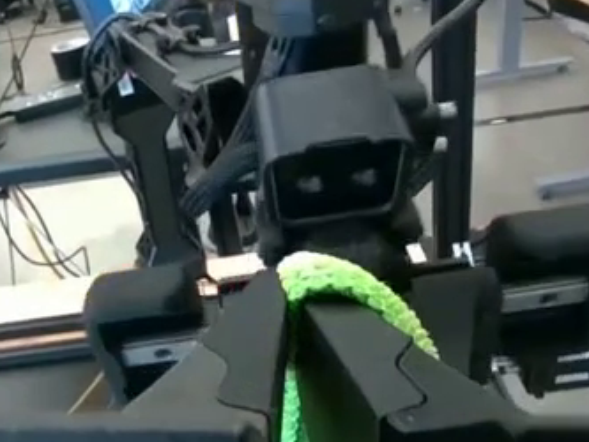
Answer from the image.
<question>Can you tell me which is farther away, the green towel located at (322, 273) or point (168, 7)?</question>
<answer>Point (168, 7).</answer>
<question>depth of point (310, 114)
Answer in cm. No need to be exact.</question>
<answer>18 centimetres.</answer>
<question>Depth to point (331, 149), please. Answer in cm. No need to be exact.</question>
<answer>18 centimetres.</answer>
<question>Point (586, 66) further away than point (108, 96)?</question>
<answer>Yes.</answer>
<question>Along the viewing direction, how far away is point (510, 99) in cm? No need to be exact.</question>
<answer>335 centimetres.</answer>
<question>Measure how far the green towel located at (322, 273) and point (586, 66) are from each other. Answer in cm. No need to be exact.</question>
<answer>405 centimetres.</answer>
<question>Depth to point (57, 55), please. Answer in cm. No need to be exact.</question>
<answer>131 centimetres.</answer>
